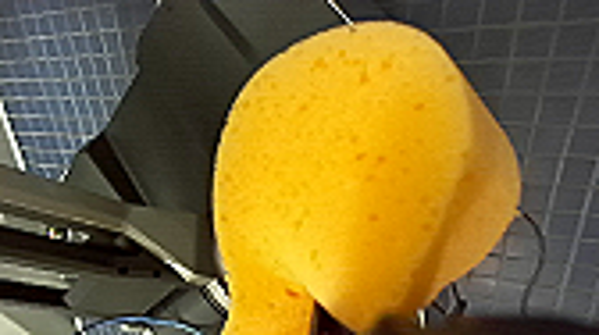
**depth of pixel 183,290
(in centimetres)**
32.6 centimetres

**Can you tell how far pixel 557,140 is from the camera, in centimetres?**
51.3 centimetres

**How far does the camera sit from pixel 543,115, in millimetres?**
507 millimetres

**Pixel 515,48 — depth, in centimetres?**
48.5 centimetres

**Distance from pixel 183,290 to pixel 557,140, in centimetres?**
61.2 centimetres

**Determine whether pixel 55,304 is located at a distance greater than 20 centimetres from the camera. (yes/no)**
yes

